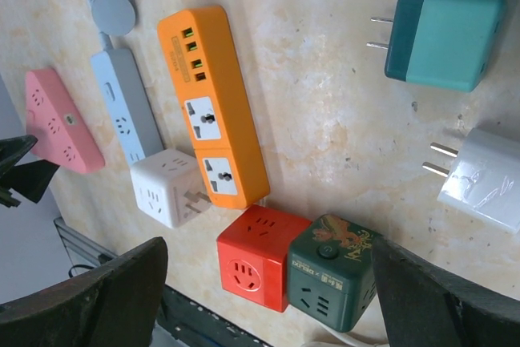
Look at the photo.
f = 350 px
**Question:** Swiping the pink power strip toward the gripper: right or left, from the camera's view?
**Answer:** Right.

**Question:** If the pink power strip and the adapter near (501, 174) traded places, would the adapter then be on the left or right of the pink power strip in the photo?
**Answer:** Left.

**Question:** For which would a laser rangefinder at the camera measure a shorter light flight time: the adapter or the pink power strip?
**Answer:** The adapter.

**Question:** If I widen the canvas only on the side where the adapter lies relative to the gripper, do I extend the right or left edge?
**Answer:** Right.

**Question:** A shout from the camera bounces off each object. Which of the adapter or the pink power strip sends its echo back slower?
**Answer:** The pink power strip.

